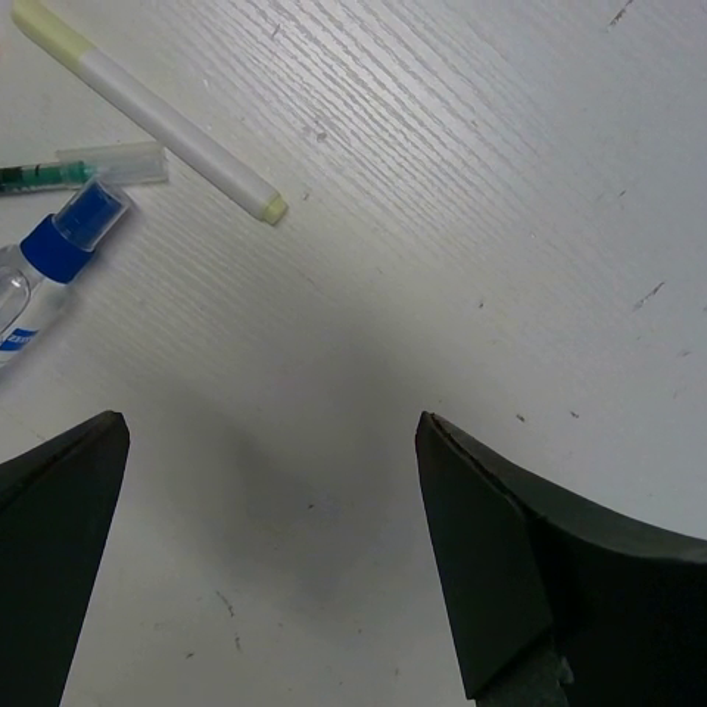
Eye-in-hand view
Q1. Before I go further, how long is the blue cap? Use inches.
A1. About 1.7 inches.

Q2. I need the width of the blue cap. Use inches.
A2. About 0.7 inches.

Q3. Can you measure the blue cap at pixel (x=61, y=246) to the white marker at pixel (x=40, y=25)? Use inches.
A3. About 3.3 inches.

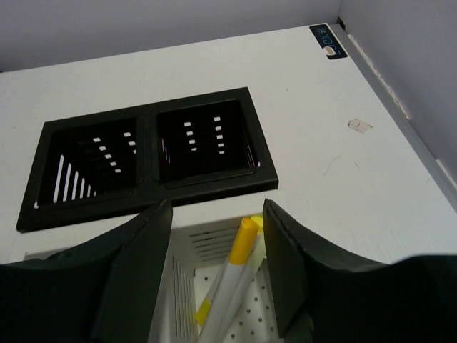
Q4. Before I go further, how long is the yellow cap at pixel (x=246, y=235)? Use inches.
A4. About 1.3 inches.

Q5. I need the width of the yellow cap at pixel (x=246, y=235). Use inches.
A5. About 0.5 inches.

